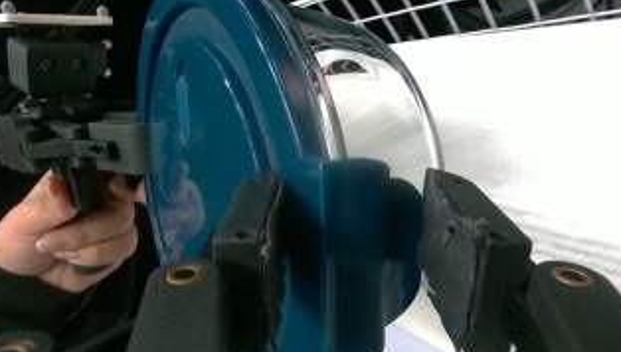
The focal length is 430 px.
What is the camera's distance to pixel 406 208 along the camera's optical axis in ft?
0.353

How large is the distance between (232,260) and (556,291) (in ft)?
0.163

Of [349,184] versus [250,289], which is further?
[349,184]

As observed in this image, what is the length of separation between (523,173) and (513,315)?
379 millimetres

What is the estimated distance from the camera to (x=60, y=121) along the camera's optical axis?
0.769 feet

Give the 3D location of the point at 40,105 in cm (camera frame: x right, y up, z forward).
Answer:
(-15.7, 4.1, 25.0)

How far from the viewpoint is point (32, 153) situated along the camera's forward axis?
0.692 ft

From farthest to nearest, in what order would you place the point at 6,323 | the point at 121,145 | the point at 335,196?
the point at 6,323, the point at 121,145, the point at 335,196

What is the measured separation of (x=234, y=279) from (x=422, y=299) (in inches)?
13.67

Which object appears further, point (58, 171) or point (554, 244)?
point (554, 244)

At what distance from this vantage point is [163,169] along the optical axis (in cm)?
20.8

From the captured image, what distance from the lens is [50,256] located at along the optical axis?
28.4cm

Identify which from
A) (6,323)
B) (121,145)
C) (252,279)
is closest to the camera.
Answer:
(252,279)

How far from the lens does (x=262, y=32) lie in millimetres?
105

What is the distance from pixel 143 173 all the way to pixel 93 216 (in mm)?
86

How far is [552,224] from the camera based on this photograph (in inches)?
13.86

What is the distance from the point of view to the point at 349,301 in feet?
0.312

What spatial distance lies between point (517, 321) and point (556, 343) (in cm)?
1.2

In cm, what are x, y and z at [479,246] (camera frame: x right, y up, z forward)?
(2.9, -1.2, 7.2)

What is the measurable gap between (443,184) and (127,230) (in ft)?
0.793

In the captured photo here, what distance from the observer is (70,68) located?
26.1 cm

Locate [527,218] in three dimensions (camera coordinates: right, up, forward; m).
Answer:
(0.187, -0.037, 0.370)

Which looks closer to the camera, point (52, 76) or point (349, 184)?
point (349, 184)
